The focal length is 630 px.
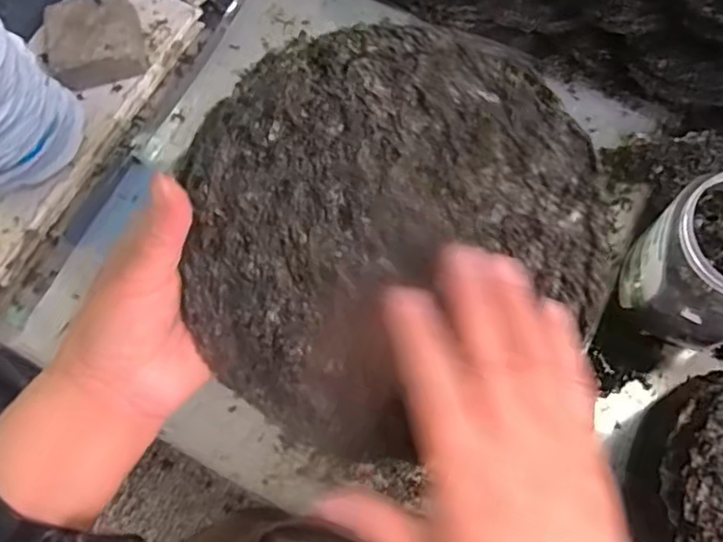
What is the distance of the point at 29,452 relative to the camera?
0.288 metres

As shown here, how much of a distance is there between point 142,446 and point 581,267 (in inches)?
8.88

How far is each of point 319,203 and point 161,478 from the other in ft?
3.993

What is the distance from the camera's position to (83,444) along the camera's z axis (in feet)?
0.971

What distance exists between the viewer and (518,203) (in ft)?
0.964

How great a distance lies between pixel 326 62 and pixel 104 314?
14.6 centimetres

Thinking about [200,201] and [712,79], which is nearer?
[200,201]

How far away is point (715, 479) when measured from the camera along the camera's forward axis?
461mm

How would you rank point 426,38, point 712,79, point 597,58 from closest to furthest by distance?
point 426,38, point 712,79, point 597,58

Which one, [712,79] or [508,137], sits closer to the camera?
[508,137]

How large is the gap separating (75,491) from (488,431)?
0.600ft

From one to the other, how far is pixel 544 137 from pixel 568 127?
1.2 cm

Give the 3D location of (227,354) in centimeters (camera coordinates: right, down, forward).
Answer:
(-5.8, 3.6, 29.4)

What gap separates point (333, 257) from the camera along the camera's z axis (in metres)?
0.286

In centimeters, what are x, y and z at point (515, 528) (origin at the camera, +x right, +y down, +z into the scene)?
(6.0, 9.7, 24.2)

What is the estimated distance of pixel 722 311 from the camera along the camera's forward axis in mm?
513

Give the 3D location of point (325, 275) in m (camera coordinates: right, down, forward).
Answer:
(-0.015, 0.001, 0.289)

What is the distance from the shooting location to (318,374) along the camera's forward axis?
0.296 m

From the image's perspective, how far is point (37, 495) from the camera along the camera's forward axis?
0.938 feet

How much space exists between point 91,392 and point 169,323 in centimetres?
4.3

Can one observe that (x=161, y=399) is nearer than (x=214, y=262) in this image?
No

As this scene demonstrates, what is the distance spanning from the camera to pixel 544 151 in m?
0.285

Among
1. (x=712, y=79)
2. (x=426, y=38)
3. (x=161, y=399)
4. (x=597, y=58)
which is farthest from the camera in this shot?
(x=597, y=58)
